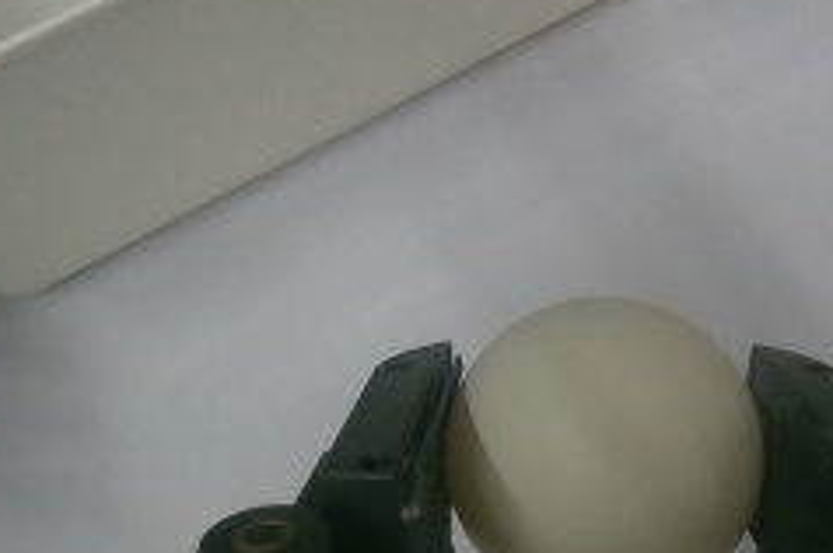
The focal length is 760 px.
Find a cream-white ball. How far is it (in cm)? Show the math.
Position in the image: (596, 425)
Edges: (449, 456), (761, 456)
Span in the image = 761 - 449 = 312 px
True span: about 3.6 cm
Depth = focal length * true span / span in the image = 760 * 3.6 / 312 = 8.8 cm
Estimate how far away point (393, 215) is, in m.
0.26
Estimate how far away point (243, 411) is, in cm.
24.3
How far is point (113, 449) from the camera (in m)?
0.24
